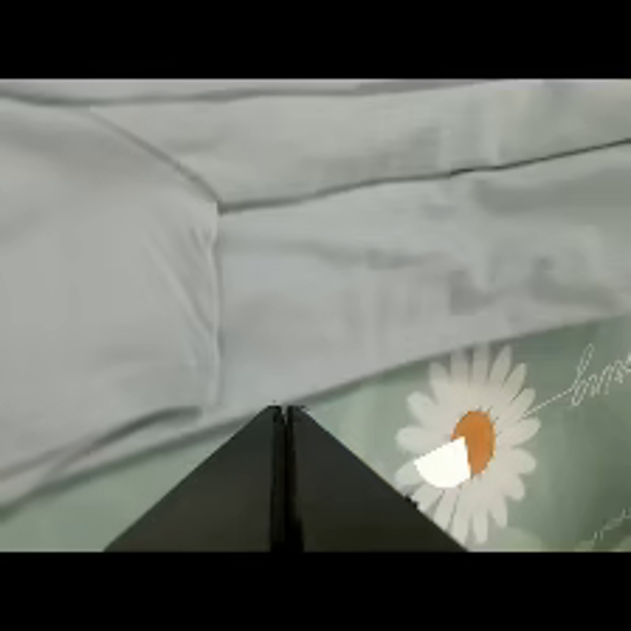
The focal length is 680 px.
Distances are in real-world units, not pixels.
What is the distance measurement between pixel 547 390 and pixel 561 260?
0.275 feet

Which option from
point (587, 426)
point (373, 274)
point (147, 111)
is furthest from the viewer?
point (587, 426)

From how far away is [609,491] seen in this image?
1.576ft

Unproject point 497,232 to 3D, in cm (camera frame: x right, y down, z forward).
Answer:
(12.0, -5.6, 40.0)

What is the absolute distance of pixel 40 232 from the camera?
25.6 cm

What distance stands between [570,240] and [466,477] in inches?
6.69

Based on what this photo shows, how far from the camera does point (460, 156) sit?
1.244 feet

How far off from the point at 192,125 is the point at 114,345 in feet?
0.325

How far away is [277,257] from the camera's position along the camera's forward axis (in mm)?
316

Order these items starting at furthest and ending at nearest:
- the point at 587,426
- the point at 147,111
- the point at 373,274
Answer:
the point at 587,426 → the point at 373,274 → the point at 147,111

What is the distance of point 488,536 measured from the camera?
1.343ft

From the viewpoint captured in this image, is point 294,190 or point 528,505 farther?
point 528,505

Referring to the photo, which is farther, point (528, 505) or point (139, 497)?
point (528, 505)

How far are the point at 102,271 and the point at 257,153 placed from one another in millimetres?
90

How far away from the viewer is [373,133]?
34.3 centimetres

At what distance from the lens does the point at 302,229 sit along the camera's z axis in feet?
1.061

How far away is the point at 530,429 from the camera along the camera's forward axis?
1.400 ft

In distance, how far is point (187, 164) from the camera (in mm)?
288

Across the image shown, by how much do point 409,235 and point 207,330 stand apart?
5.08 inches

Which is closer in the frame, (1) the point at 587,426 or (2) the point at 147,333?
(2) the point at 147,333

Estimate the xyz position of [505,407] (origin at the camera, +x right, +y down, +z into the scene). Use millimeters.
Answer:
(129, 49, 412)

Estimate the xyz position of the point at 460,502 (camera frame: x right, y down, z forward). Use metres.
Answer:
(0.097, 0.103, 0.394)

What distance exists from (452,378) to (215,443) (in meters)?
0.151
